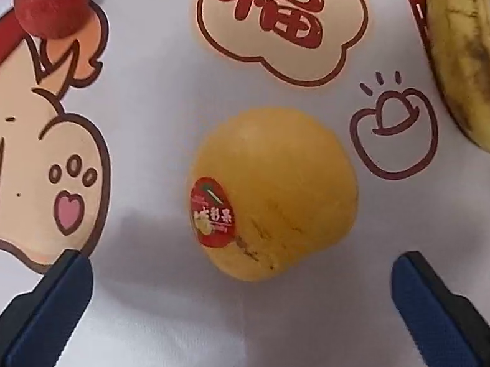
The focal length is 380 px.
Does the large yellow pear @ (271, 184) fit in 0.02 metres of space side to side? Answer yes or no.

no

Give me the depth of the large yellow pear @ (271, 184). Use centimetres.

roughly 10.0 centimetres

